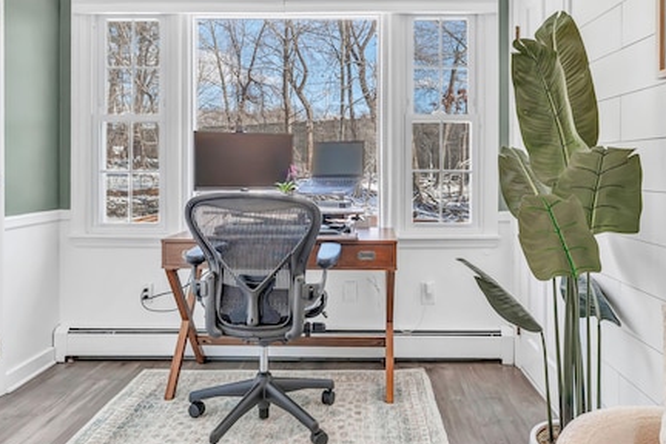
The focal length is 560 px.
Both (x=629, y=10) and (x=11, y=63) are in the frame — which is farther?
(x=11, y=63)

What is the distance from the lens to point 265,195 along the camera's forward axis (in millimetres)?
2210

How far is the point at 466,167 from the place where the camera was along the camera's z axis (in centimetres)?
346

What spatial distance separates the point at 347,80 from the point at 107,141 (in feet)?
5.13

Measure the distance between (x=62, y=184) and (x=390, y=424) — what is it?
2.41 meters

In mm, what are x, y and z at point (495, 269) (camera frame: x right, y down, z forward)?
(985, 283, 3428)

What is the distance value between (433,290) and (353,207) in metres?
0.70

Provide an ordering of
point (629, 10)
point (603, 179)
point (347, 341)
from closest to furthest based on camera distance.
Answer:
1. point (603, 179)
2. point (629, 10)
3. point (347, 341)

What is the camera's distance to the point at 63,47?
3357 millimetres

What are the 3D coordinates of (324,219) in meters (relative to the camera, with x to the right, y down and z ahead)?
(-0.05, -0.01, 3.06)

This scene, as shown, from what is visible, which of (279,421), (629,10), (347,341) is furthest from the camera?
(347,341)

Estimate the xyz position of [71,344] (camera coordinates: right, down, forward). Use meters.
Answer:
(-1.60, 0.75, 3.38)

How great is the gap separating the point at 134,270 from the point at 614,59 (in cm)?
278

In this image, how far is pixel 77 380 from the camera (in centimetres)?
308

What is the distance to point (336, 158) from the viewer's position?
3183 mm

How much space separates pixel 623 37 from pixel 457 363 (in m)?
2.09

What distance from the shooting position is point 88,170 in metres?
3.39

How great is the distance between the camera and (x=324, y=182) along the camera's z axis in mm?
3236

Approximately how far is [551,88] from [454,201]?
178 cm

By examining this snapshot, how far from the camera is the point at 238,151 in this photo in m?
3.06

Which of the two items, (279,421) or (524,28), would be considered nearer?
(279,421)

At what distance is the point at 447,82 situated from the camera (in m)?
3.42
